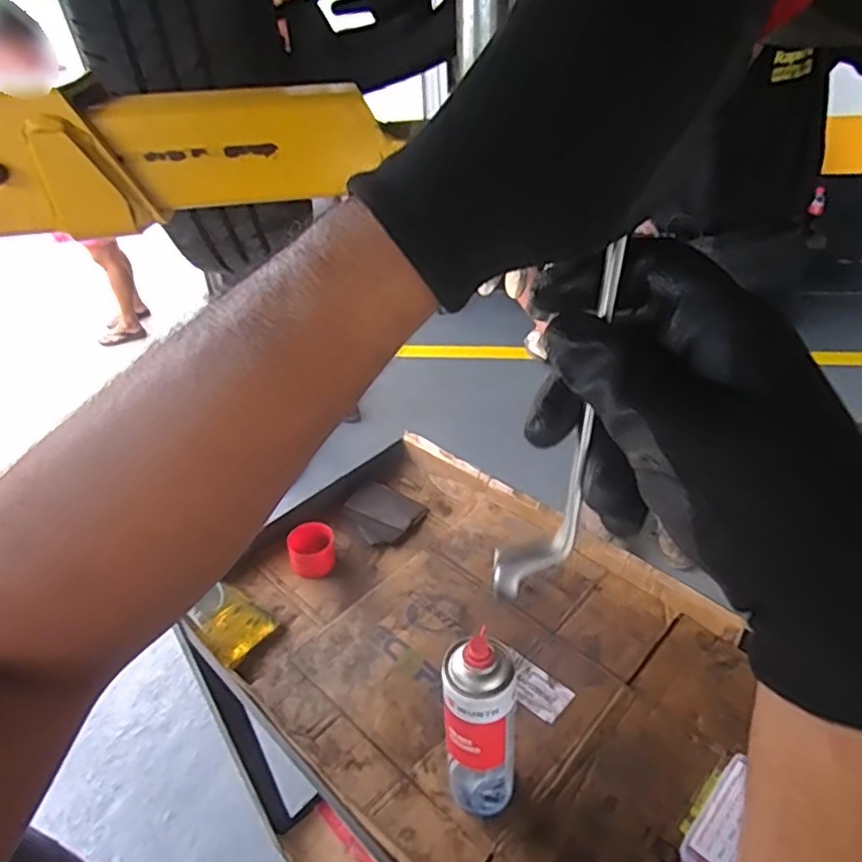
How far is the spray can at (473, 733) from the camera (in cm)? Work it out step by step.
Endpoints: (483, 626), (483, 817)
Real size ≈ 17.7 cm
Size in the image = 817 - 626 = 191 px
Focal length ≈ 640 px
Depth = focal length * real size / size in the image = 640 * 17.7 / 191 = 59.3 cm
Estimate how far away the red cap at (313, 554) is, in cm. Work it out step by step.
Endpoints: (311, 521), (310, 579)
Real size ≈ 8.5 cm
Size in the image = sqrt((311 - 310)^2 + (579 - 521)^2) = 58 px
Depth = focal length * real size / size in the image = 640 * 8.5 / 58 = 93.8 cm
